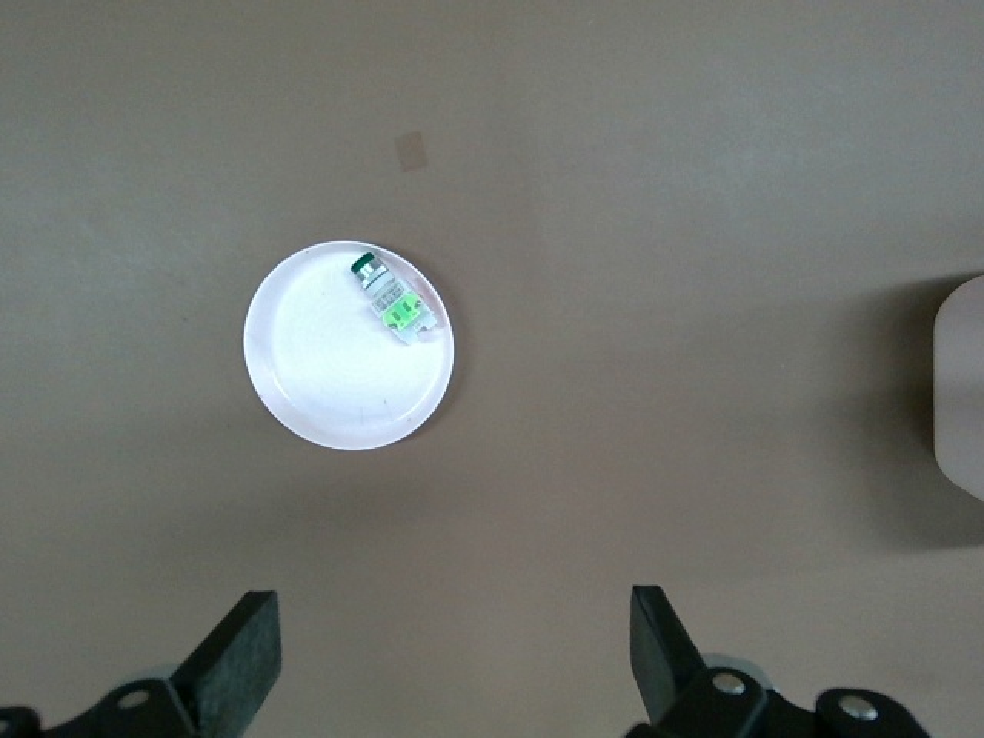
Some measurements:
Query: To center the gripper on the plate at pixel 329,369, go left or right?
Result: left
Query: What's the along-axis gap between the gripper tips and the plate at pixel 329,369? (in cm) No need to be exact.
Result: ~38 centimeters
